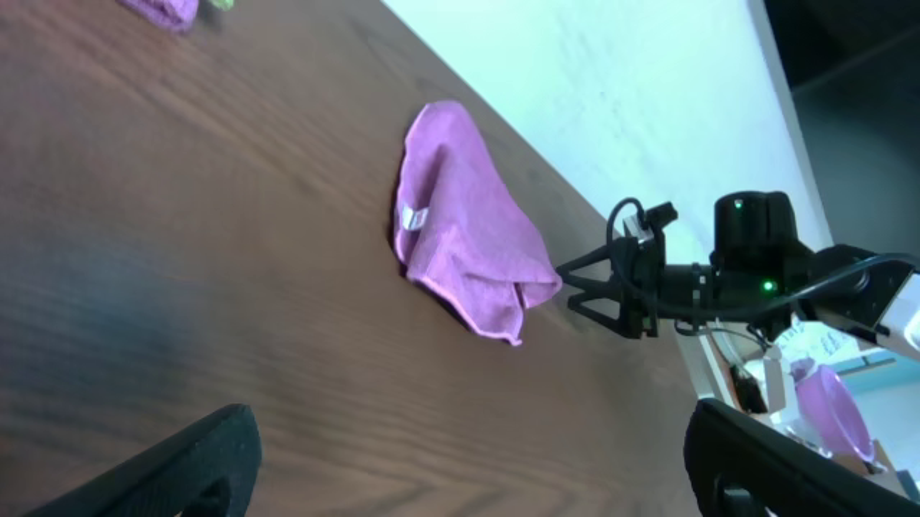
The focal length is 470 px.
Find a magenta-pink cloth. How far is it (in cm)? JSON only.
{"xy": [470, 250], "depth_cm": 38.8}
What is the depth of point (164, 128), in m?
0.25
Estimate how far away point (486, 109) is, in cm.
67.4
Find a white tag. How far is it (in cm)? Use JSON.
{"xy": [413, 217], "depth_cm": 39.3}
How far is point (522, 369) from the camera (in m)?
0.45
